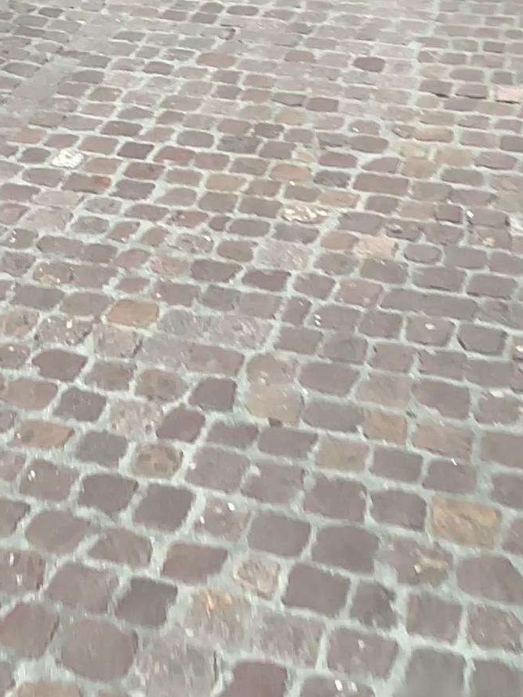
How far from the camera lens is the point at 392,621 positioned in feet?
6.46

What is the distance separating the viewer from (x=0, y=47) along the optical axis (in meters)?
3.82

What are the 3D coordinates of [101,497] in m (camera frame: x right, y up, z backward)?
(-0.27, -0.25, -2.17)

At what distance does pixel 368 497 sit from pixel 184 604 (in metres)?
0.40

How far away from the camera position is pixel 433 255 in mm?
2875

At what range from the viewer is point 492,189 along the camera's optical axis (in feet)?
10.3

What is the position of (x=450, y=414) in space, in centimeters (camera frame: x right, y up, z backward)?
(35, -12, -239)

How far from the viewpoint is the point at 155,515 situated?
214 centimetres

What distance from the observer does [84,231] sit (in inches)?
115

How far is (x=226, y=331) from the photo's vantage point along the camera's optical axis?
8.52 feet

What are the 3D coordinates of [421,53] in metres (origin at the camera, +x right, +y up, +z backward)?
(0.50, 0.91, -3.88)

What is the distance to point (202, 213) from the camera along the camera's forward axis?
3013mm

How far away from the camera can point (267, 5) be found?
13.8ft
